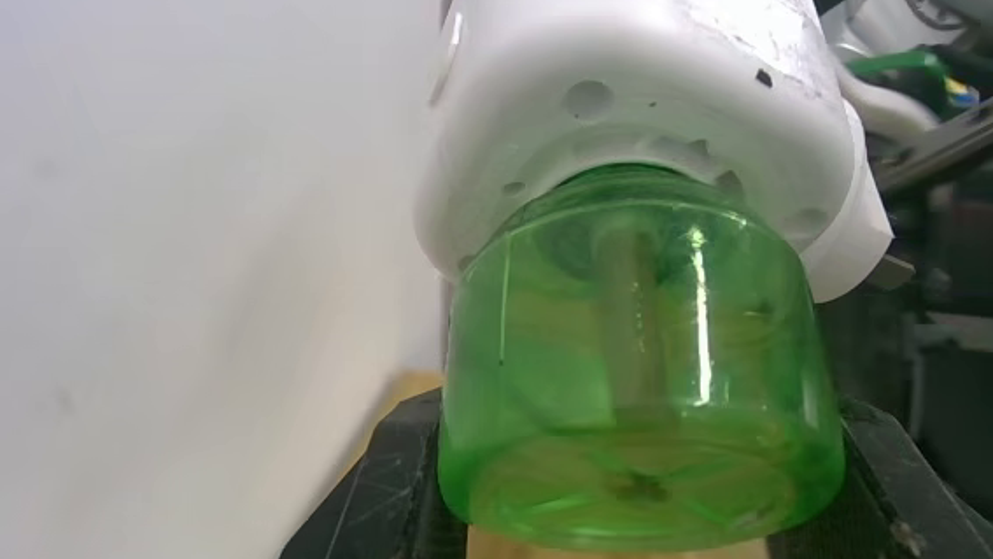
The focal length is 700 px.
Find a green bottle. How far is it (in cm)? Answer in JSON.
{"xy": [640, 403], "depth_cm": 6.0}
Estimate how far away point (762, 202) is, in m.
0.08
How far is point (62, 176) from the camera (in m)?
0.22
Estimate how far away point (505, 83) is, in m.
0.07
